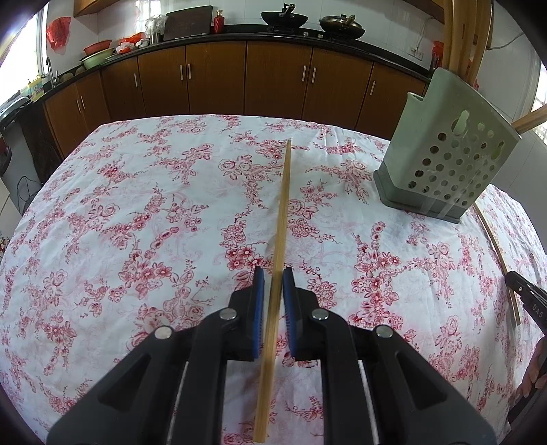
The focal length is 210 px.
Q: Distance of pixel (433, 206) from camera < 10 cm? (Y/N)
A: N
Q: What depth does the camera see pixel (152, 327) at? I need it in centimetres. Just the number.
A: 10.0
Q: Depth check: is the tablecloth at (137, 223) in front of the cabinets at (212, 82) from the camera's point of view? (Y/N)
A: Y
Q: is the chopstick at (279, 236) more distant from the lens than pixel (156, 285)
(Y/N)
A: Y
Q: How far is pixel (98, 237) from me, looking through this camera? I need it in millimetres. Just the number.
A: 132
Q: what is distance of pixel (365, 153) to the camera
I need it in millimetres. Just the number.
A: 247
